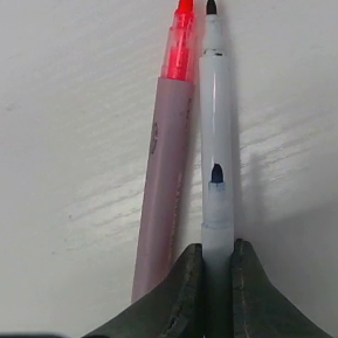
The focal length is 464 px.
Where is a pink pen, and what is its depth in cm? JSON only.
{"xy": [167, 145], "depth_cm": 14.4}
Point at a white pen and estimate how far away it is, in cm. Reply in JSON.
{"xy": [214, 122], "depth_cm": 14.0}
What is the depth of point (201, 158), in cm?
14.4
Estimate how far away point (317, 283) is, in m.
0.145
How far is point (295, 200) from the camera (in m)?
0.143
